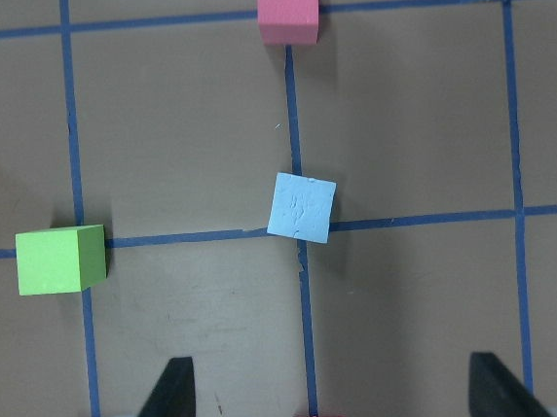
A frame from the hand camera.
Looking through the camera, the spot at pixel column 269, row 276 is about 19.5 inches away.
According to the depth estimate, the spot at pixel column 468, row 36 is 18.9 inches from the camera.
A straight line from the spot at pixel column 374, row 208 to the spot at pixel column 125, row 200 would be 10.7 inches long.
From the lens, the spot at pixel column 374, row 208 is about 19.3 inches away.
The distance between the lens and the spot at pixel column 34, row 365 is 19.9 inches.
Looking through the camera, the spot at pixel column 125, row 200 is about 19.6 inches away.
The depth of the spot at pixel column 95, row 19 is 19.4 inches.
